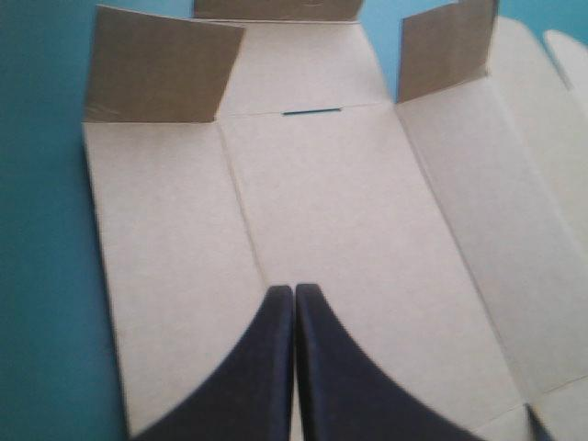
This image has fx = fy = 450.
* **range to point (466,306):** 33.1 cm
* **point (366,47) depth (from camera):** 41.2 cm
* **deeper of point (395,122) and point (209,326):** Point (395,122)
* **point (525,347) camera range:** 33.2 cm
